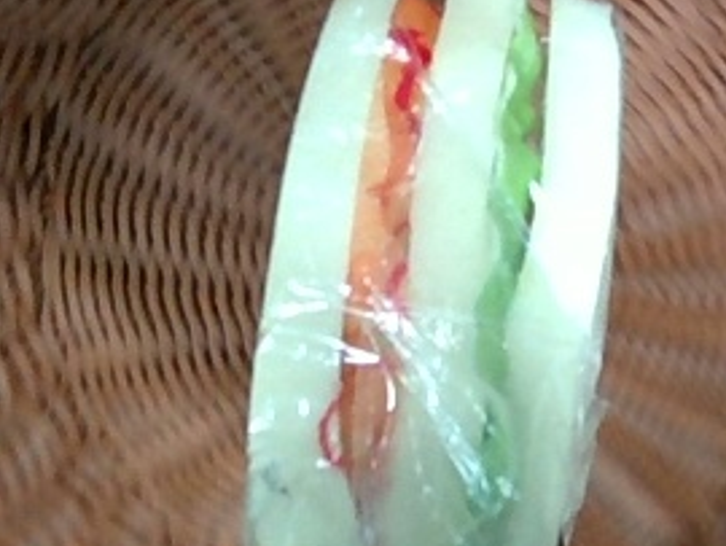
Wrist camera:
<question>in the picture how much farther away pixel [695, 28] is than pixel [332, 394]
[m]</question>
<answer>~0.13 m</answer>
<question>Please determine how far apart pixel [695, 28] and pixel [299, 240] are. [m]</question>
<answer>~0.17 m</answer>
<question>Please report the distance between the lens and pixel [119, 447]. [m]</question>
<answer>~0.32 m</answer>
